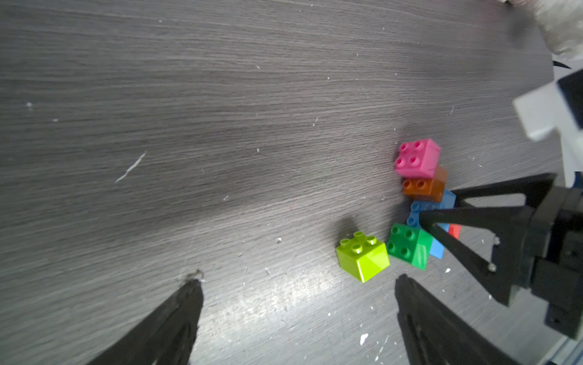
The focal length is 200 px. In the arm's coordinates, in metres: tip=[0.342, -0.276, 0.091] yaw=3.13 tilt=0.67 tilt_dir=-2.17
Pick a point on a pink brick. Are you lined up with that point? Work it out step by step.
Pink brick: pixel (416, 158)
Spot straight below the gripper: (259, 250)
Error right in the picture ≈ 0.144 m
Error up in the picture ≈ 0.074 m
Picture right, in the arm's axes = (cos(yaw), sin(yaw)) = (cos(3.13), sin(3.13)) = (-1.000, 0.012)
Picture up, in the arm's axes = (-sin(yaw), cos(yaw)) = (-0.012, -1.000)
Move = error right * picture right + error up * picture up = 0.144 * (-1.000, 0.012) + 0.074 * (-0.012, -1.000) = (-0.145, -0.072) m
Target = tip + move = (0.342, -0.276) + (-0.145, -0.072) = (0.197, -0.348) m
Length of the move = sqrt((-0.145)^2 + (-0.072)^2) = 0.162 m
Lined up (within 0.02 m)? 0.162 >= 0.02, so no
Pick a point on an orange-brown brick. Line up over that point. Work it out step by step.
Orange-brown brick: pixel (425, 188)
Spot straight below the gripper: (259, 250)
Error right in the picture ≈ 0.157 m
Error up in the picture ≈ 0.047 m
Picture right, in the arm's axes = (cos(yaw), sin(yaw)) = (cos(3.13), sin(3.13)) = (-1.000, 0.012)
Picture up, in the arm's axes = (-sin(yaw), cos(yaw)) = (-0.012, -1.000)
Move = error right * picture right + error up * picture up = 0.157 * (-1.000, 0.012) + 0.047 * (-0.012, -1.000) = (-0.158, -0.045) m
Target = tip + move = (0.342, -0.276) + (-0.158, -0.045) = (0.184, -0.321) m
Length of the move = sqrt((-0.158)^2 + (-0.045)^2) = 0.164 m
Lined up to begin with (within 0.02 m)? 0.164 >= 0.02, so no
